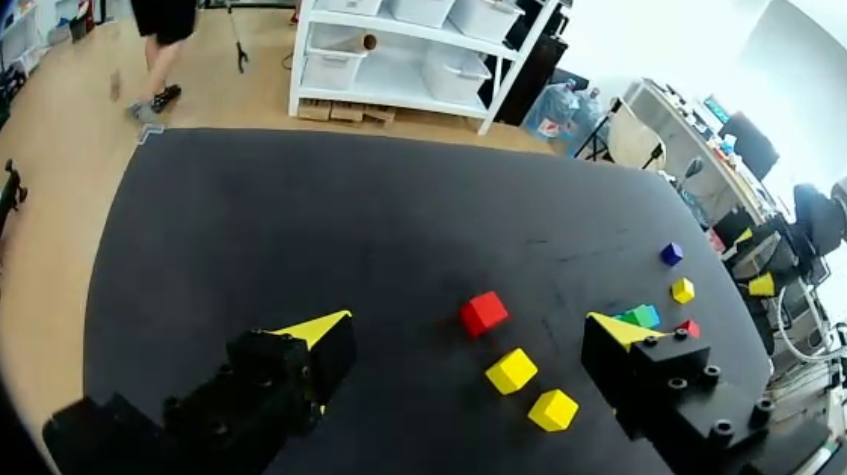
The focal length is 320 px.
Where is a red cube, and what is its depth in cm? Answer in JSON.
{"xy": [485, 311], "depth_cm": 28.1}
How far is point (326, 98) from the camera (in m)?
1.367
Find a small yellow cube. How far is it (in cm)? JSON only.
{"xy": [683, 291], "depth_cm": 44.1}
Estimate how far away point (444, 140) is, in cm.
171.7
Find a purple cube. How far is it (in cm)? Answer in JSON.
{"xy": [672, 255], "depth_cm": 50.4}
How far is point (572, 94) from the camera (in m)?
2.002
